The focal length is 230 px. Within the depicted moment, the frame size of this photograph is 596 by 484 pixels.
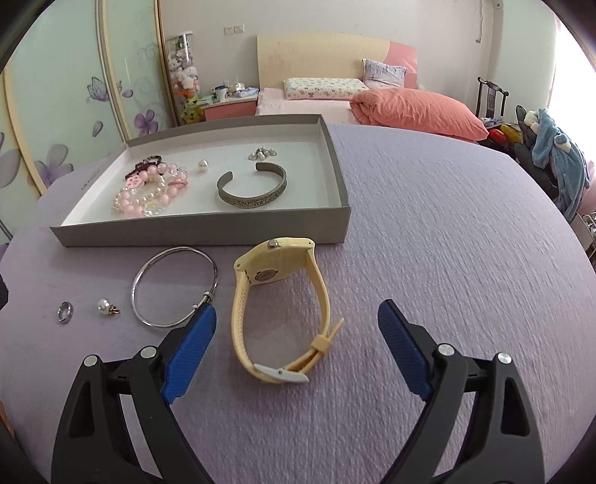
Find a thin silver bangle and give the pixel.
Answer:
(174, 286)

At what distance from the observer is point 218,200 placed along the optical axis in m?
0.205

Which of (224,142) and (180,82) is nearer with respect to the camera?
(224,142)

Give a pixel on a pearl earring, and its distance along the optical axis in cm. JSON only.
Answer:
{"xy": [105, 307], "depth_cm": 12.1}

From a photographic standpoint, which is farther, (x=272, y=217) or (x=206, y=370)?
(x=272, y=217)

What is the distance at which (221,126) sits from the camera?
0.287m

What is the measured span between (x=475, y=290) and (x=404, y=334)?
11.1 centimetres

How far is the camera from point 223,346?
0.119 metres

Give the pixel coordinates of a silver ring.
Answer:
(65, 311)

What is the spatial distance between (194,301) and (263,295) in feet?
0.155

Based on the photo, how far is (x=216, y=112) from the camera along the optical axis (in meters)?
1.592

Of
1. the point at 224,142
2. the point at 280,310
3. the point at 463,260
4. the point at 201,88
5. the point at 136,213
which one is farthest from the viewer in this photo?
the point at 201,88

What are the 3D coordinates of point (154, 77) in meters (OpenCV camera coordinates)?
(-1.220, -1.402, 1.291)

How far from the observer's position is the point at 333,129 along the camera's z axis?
324 mm

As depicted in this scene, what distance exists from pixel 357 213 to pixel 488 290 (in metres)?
0.134

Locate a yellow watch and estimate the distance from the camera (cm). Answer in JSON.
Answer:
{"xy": [279, 298], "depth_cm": 14.1}

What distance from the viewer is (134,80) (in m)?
1.045

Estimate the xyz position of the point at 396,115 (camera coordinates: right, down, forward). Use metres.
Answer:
(0.446, -0.571, 0.857)

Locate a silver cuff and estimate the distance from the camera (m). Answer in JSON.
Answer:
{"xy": [253, 186], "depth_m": 0.217}

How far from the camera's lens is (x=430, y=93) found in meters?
0.914

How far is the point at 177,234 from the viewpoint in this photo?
155 millimetres

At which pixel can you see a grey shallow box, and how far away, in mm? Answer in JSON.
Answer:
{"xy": [201, 233], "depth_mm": 155}

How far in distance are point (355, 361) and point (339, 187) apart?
12.6 cm
